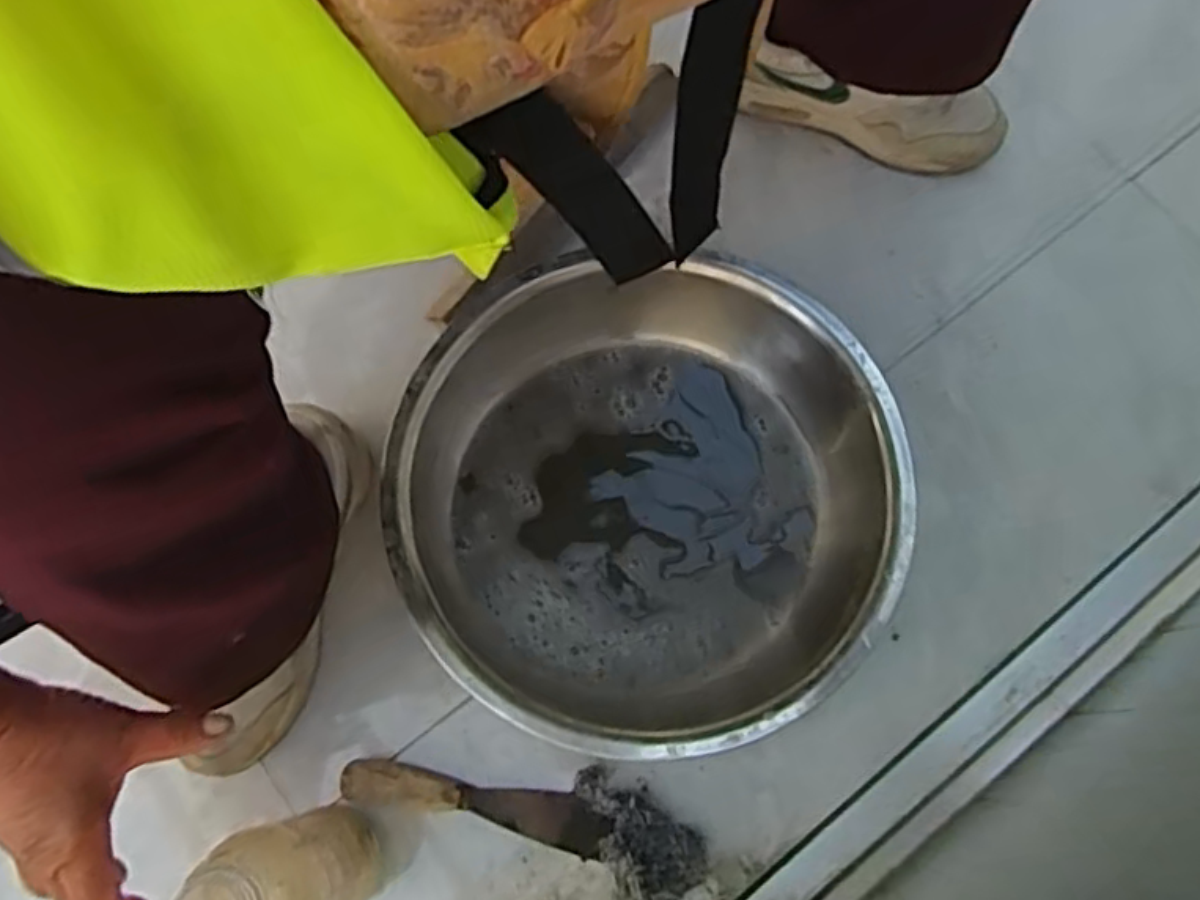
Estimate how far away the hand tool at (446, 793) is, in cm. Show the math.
Opposite edges: (342, 769), (611, 833)
Physical span across the view ≈ 18.2 cm
Span in the image = sqrt((611 - 342)^2 + (833 - 769)^2) = 277 px
Focal length ≈ 900 px
Distance = focal length * physical span / span in the image = 900 * 18.2 / 277 = 59.1 cm
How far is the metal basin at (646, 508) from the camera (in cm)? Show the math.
Opposite edges: (378, 504), (917, 504)
Physical span across the view ≈ 37.1 cm
Span in the image = 917 - 378 = 539 px
Distance = focal length * physical span / span in the image = 900 * 37.1 / 539 = 61.9 cm
